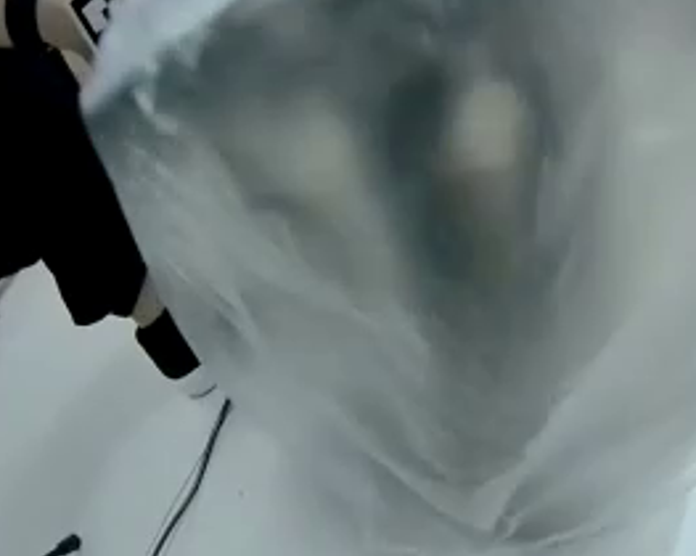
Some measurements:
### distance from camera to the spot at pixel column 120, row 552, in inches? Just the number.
15.7

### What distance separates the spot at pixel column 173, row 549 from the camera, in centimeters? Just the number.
36.7

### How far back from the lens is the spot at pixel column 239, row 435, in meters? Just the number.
0.419

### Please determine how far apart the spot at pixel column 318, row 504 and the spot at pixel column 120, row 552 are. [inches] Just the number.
11.4

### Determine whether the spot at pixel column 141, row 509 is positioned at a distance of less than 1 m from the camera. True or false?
true

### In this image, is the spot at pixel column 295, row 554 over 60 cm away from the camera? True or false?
false

